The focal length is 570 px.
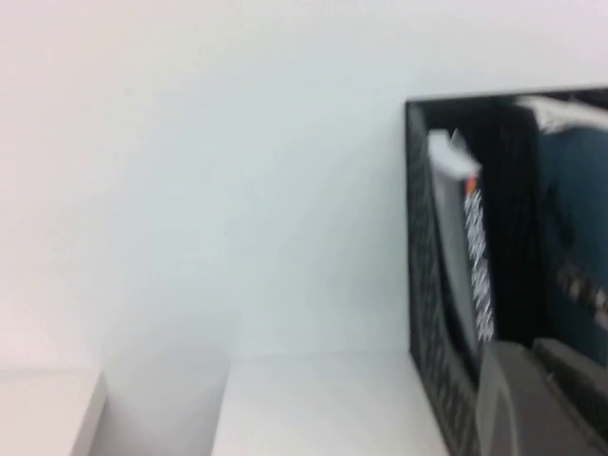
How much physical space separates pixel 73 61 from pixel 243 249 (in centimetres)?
23.5

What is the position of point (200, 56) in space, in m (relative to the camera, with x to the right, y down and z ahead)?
(-0.091, -0.163, 0.525)

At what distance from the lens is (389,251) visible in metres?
0.587

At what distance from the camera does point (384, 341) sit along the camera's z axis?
621 mm

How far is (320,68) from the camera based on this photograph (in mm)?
528

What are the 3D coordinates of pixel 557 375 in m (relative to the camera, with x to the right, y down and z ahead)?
(0.042, 0.023, 0.095)

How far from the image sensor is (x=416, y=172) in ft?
1.616

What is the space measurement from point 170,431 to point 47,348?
0.542 feet

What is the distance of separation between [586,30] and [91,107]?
45.5 centimetres

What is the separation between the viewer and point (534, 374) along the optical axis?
3.69 inches

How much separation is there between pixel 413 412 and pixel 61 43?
473 mm

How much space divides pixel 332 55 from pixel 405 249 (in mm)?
204

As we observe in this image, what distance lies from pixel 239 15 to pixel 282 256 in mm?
232

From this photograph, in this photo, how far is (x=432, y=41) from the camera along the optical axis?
1.707ft

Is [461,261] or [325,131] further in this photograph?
[325,131]

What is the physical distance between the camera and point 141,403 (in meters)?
0.646

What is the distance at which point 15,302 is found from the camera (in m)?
0.605

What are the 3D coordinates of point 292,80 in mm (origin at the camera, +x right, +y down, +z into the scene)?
(-8, -144, 531)

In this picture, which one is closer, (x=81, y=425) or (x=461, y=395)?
(x=461, y=395)

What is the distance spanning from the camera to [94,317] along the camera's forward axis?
0.612 m

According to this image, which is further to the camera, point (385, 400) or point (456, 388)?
point (385, 400)
